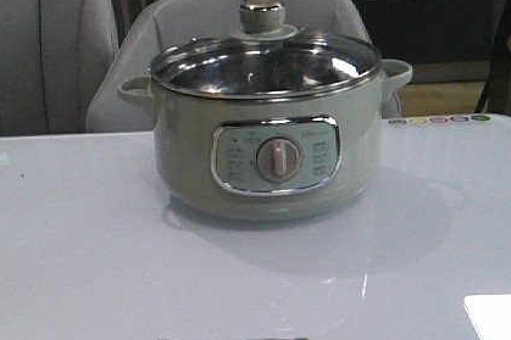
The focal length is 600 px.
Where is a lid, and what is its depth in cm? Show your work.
Location: (199, 63)
Edges: (166, 49), (377, 49)
Size in pixels = 377 - 166 = 211 px
Physical size: about 22.9 cm
Depth = focal length * physical size / size in pixels = 600 * 22.9 / 211 = 65.1 cm
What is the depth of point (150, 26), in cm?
98.3
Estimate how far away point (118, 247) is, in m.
0.596
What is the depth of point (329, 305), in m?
0.493
